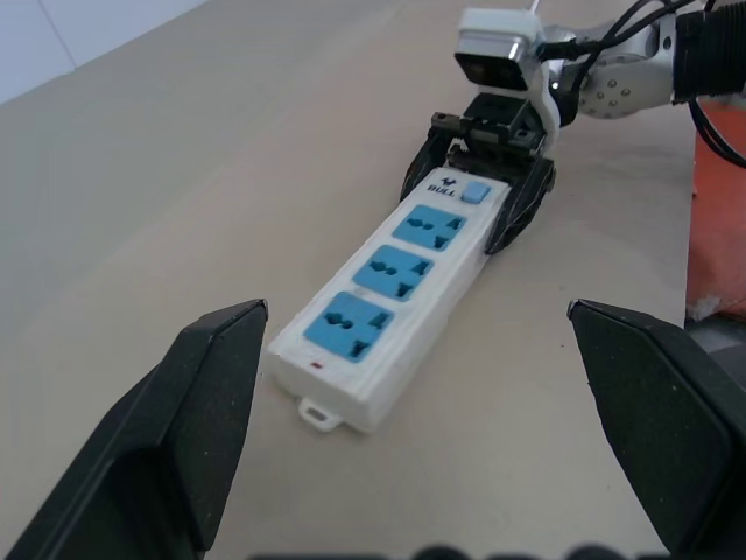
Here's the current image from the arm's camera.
Operator: What's the range from the camera to the power strip located at x=347, y=355, in cm? Format: JSON
Robot: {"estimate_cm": 21.7}
Operator: Tell me if the power strip located at x=347, y=355 would slide into a 10 cm opening without touching the sides. Format: JSON
Robot: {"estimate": true}
Operator: The power strip located at x=347, y=355 length, in cm? Format: JSON
Robot: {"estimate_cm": 17.8}
Operator: Distance between the power strip located at x=347, y=355 and the pale blue switch located at x=474, y=191 please
Use cm. Format: JSON
Robot: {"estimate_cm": 13.5}
Operator: Work out how far the pale blue switch located at x=474, y=191 is from the camera's viewpoint. Use cm. Format: JSON
Robot: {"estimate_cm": 28.5}
